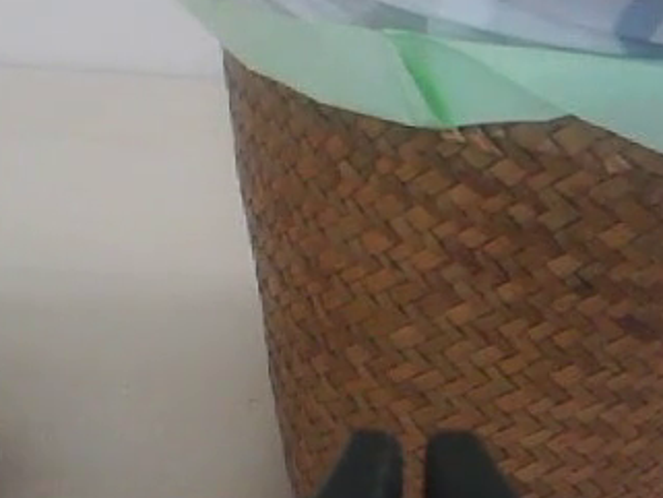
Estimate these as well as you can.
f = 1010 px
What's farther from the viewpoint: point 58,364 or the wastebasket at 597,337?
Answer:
Point 58,364
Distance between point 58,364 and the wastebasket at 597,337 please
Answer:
21.6 cm
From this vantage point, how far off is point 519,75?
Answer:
16.9 cm
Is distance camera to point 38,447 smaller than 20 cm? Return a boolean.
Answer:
False
